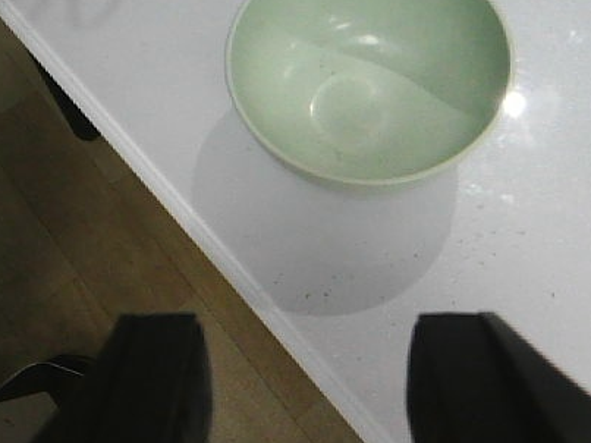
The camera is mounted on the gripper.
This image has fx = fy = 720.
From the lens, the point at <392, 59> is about 39 cm away.
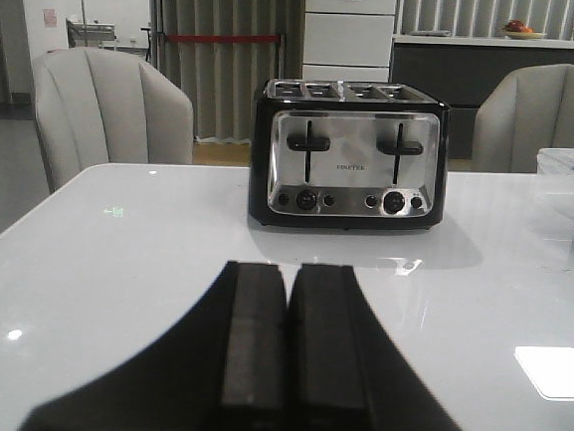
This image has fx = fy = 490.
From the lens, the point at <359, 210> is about 65 cm away.
